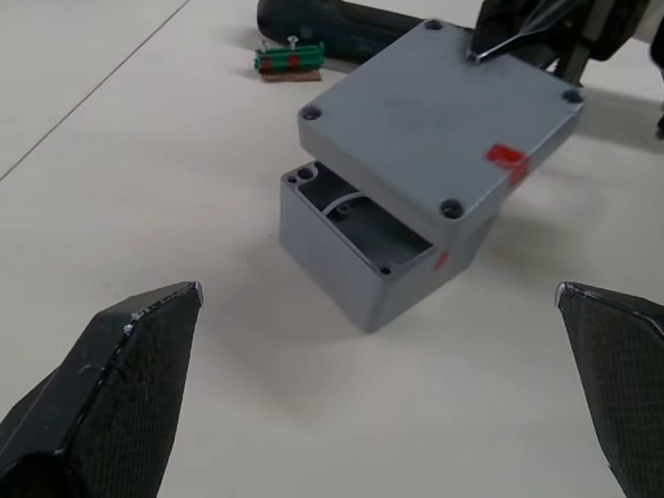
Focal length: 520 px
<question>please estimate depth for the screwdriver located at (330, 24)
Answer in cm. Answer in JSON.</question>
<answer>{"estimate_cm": 35.3}</answer>
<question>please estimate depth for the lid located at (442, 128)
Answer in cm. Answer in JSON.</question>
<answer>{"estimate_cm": 18.3}</answer>
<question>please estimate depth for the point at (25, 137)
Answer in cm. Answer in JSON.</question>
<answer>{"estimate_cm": 28.5}</answer>
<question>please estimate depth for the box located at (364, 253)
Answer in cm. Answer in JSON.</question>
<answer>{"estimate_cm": 20.8}</answer>
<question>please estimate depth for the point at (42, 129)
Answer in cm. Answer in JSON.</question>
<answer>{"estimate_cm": 29.0}</answer>
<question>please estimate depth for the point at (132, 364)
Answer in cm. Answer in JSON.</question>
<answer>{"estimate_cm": 6.9}</answer>
